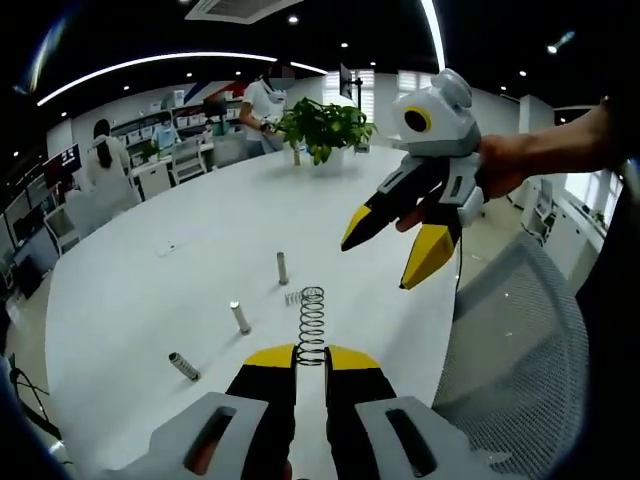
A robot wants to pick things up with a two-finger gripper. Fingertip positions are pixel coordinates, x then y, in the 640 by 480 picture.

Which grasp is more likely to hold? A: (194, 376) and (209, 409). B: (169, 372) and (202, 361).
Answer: B

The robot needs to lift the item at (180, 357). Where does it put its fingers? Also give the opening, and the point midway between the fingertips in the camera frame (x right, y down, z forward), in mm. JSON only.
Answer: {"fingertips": [[174, 372], [197, 364]], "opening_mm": 34, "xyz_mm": [-150, 139, 184]}

